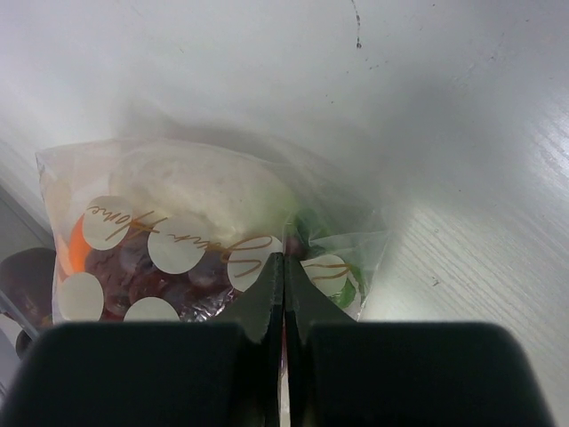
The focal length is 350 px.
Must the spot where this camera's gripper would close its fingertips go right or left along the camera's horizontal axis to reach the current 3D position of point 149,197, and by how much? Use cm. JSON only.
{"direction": "left", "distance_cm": 6.9}

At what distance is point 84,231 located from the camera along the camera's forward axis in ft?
0.563

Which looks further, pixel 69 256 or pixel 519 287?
pixel 69 256

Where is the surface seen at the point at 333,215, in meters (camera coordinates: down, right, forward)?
(-0.001, 0.026, 0.196)

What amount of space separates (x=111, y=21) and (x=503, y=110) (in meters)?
0.249

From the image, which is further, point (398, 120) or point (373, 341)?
point (398, 120)

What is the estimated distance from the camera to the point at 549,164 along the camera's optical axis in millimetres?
134

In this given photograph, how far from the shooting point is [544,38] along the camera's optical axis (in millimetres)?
123

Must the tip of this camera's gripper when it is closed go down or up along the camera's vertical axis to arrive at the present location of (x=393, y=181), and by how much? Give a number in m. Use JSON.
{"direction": "up", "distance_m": 0.037}

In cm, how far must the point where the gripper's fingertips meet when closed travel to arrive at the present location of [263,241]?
1.4

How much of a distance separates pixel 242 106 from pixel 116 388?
0.627ft

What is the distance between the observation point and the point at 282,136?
0.196m

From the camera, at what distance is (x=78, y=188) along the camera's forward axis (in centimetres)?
19.3

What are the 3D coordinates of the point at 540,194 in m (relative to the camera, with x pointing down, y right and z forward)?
(-0.009, 0.102, 0.139)

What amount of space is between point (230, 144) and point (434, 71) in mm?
123

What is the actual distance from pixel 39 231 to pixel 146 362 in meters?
0.511

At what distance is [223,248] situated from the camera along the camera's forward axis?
0.157 m

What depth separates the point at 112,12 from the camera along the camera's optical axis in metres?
0.235

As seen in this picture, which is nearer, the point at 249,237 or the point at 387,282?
the point at 249,237

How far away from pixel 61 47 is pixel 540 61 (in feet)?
1.070

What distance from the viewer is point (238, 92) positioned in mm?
202

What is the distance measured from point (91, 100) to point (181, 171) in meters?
0.161

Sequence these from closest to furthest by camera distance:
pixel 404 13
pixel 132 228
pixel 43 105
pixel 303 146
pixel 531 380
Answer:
pixel 531 380 → pixel 404 13 → pixel 132 228 → pixel 303 146 → pixel 43 105

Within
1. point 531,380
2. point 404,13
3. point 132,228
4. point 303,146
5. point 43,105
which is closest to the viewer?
point 531,380

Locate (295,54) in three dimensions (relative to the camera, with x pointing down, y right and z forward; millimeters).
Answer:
(-82, 4, 175)

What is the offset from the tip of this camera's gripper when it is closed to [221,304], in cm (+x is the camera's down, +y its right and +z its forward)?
(1.8, -2.7, 0.0)

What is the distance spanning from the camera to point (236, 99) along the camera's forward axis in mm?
204
